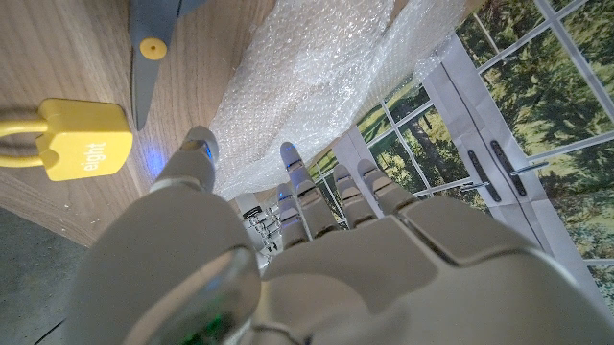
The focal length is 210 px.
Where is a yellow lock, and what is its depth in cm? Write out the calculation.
Position in the image: (83, 143)
Endpoints: (66, 100), (66, 179)
Span in the image = 179 - 100 = 79 px
Real span ~ 6.4 cm
Distance from the camera = focal length * real span / span in the image = 210 * 6.4 / 79 = 17.0 cm
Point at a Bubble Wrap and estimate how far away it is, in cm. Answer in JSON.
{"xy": [327, 61], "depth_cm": 27.6}
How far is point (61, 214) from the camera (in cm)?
27.5
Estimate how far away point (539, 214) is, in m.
0.439
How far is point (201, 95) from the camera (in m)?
0.230
